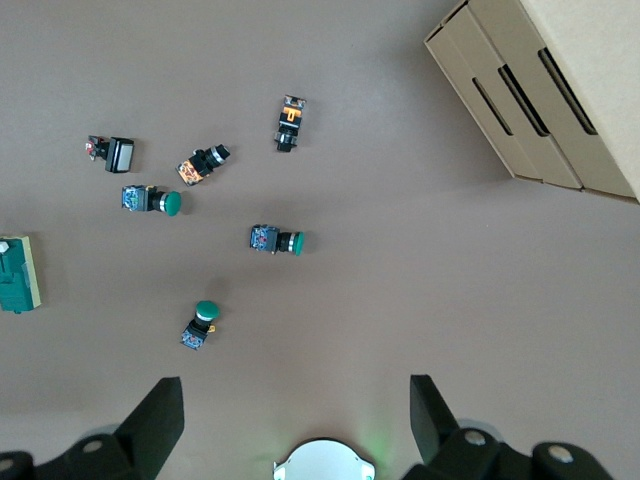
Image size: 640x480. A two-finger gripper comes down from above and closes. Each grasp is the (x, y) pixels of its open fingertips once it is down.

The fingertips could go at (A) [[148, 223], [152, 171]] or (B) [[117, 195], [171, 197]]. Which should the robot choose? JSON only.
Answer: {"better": "A", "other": "finger_hits_object"}

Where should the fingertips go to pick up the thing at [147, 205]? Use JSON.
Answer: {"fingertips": [[154, 215], [155, 179]]}

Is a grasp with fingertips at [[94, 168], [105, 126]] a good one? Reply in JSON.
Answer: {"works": true}

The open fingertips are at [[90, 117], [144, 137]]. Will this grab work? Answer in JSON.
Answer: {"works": false, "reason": "slips"}

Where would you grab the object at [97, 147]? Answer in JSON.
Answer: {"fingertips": [[106, 177], [120, 124]]}

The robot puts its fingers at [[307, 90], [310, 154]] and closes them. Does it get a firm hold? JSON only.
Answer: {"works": false, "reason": "slips"}

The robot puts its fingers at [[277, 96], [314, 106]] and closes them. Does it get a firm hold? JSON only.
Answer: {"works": true}

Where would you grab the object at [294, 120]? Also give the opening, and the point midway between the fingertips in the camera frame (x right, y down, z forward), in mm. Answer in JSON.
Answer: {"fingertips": [[274, 120], [307, 129]], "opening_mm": 49, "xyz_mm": [-46, -169, 561]}

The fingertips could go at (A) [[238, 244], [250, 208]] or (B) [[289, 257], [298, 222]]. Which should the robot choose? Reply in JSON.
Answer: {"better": "B", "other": "misses"}

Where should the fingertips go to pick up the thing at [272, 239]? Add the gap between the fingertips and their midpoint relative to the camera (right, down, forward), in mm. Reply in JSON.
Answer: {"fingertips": [[274, 257], [280, 221]], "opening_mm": 60, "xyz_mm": [-70, -4, 608]}

